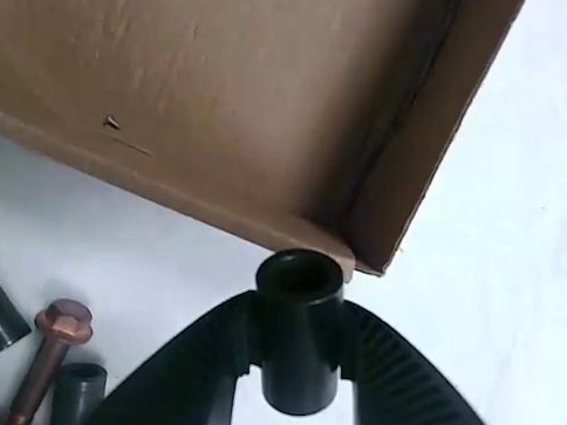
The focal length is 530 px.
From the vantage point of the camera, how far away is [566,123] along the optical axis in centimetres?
18.9

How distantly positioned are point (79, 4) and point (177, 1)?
33 mm

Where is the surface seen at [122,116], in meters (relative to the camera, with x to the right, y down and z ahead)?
(-0.056, -0.033, 0.190)

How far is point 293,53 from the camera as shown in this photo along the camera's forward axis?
0.616ft

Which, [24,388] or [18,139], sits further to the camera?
[24,388]

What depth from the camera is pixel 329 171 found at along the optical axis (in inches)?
7.49

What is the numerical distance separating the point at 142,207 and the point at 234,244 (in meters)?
0.036

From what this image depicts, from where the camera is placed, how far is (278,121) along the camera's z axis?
0.189 m

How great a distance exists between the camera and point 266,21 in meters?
0.187

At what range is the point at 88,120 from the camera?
19.0cm

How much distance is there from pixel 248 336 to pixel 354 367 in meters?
0.026

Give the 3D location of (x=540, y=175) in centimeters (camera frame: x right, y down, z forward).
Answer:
(9.5, -1.4, 19.1)

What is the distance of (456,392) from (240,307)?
53 mm

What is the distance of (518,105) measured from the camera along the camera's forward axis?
18.9 cm

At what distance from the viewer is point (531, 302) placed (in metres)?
0.194

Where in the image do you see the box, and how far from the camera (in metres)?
(223, 86), 0.189 metres

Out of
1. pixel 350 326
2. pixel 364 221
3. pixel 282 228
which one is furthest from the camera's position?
pixel 364 221

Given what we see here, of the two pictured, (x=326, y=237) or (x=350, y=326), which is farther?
(x=326, y=237)

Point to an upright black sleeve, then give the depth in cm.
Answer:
[299,333], 11.6 cm
